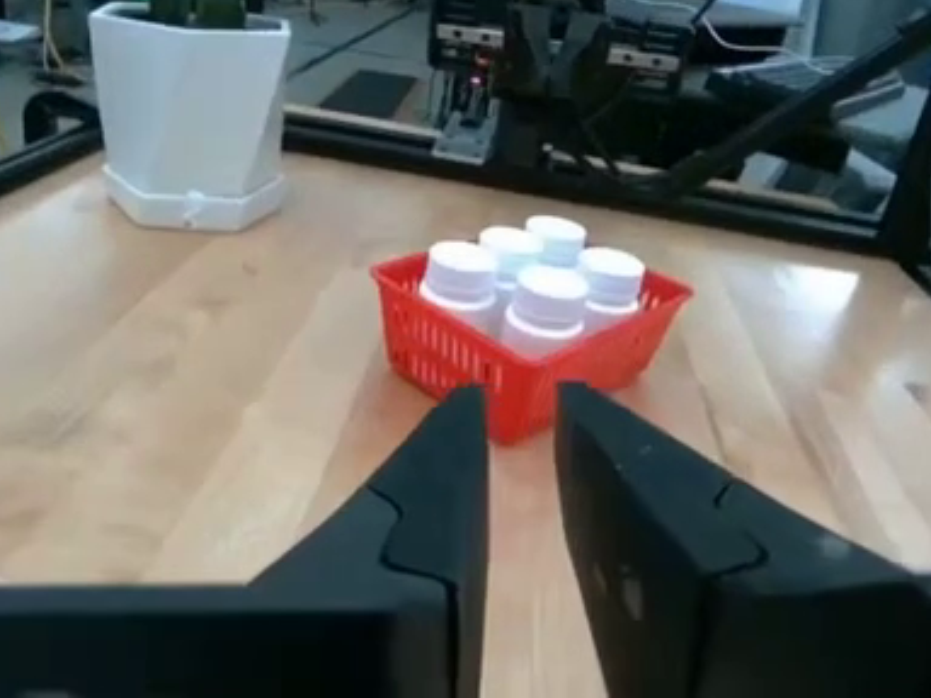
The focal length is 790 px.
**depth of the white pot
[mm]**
approx. 508 millimeters

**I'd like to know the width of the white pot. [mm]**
approx. 124 millimeters

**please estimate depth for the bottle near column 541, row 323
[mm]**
approx. 381 millimeters

